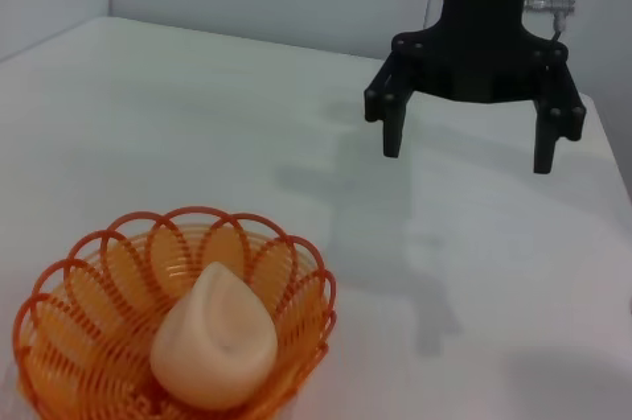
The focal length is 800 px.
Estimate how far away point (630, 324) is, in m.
0.491
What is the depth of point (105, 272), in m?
0.410
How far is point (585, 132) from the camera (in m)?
0.792
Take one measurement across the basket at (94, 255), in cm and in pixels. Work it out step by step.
True size: about 14.1 cm
Edge pixels: (16, 318), (336, 318)
Size in pixels = 336 - 16 = 320 px
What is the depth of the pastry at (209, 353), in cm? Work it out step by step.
True size: about 5.8 cm
Edge pixels: (175, 396), (257, 297)
Size in pixels = sqrt((257 - 175)^2 + (396 - 297)^2) = 129 px
Depth = focal length * true size / size in pixels = 800 * 5.8 / 129 = 36.0 cm
